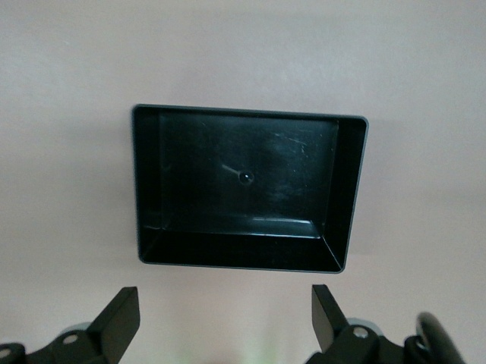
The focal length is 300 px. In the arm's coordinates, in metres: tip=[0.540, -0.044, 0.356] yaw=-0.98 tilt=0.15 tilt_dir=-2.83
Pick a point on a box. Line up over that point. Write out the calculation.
Box: pixel (244, 189)
Spot straight below the gripper: (245, 162)
Gap right in the image ≈ -0.002 m
Gap up in the image ≈ -0.048 m
Image right, in the arm's axes = (cos(yaw), sin(yaw)) = (cos(-0.98), sin(-0.98)) = (0.557, -0.830)
Image up, in the arm's axes = (-sin(yaw), cos(yaw)) = (0.830, 0.557)
Move = gap right × image right + gap up × image up = -0.002 × (0.557, -0.830) + (-0.048) × (0.830, 0.557) = (-0.041, -0.025) m
Target = tip + move = (0.540, -0.044) + (-0.041, -0.025) = (0.499, -0.069) m
Length of the move = √((-0.041)² + (-0.025)²) = 0.048 m
Lined up before moving (within 0.02 m)? 0.048 ≥ 0.02, so no
